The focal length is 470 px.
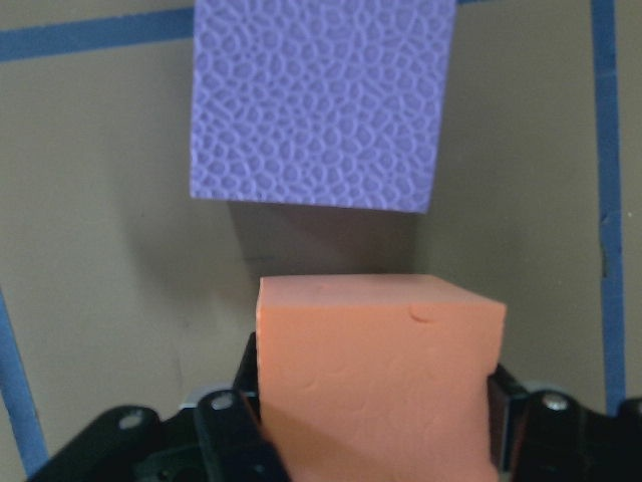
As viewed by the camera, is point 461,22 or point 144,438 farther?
point 461,22

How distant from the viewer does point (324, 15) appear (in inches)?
4.07

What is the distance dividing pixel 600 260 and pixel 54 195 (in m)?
0.211

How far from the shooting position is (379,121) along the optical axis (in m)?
0.108

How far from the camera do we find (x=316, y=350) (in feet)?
0.379

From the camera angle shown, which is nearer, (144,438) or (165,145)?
(144,438)

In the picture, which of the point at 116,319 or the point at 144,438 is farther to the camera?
the point at 116,319

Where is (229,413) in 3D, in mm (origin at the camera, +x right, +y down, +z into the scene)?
(-21, 37, 101)

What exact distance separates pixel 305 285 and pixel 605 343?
0.139 meters

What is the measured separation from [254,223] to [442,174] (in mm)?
74

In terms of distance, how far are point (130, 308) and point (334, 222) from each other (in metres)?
0.081

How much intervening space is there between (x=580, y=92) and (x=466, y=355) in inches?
4.88

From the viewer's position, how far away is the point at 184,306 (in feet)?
0.566

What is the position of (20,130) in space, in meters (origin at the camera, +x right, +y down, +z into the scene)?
(-0.103, -0.038, 0.158)

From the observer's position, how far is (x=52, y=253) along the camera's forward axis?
16.4 cm

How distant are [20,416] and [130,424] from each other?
100 millimetres

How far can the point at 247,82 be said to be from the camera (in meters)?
0.104

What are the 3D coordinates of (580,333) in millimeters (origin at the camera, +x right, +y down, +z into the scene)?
(107, 38, 195)

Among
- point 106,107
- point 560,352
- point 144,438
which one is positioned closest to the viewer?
point 144,438

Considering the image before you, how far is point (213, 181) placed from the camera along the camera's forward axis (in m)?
0.106

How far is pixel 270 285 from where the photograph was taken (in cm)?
14.5

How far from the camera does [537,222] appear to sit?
186 millimetres

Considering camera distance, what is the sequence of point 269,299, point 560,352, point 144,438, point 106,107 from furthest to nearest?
point 560,352
point 106,107
point 269,299
point 144,438
